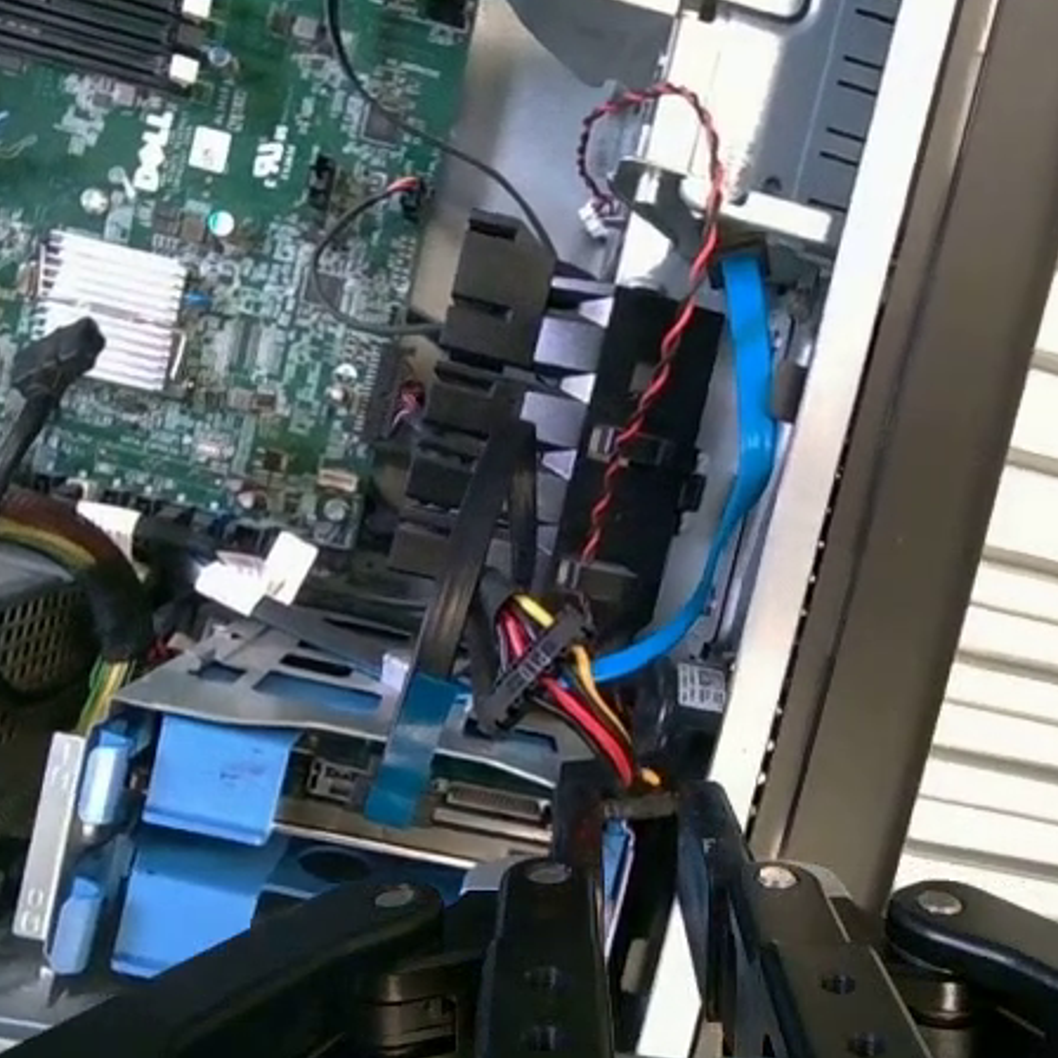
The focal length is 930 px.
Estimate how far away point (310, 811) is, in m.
0.200
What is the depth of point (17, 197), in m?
0.309
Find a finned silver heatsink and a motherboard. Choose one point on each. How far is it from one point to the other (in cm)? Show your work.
Finned silver heatsink: pixel (123, 286), depth ~ 30.5 cm
Motherboard: pixel (128, 152), depth ~ 31.1 cm
Difference across the image ~ 4.7 cm
Depth difference = 31.1 - 30.5 = 0.6 cm
Distance = sqrt(difference across the image**2 + depth difference**2) = sqrt(4.7**2 + 0.6**2) = 4.7 cm
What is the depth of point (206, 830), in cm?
19.3
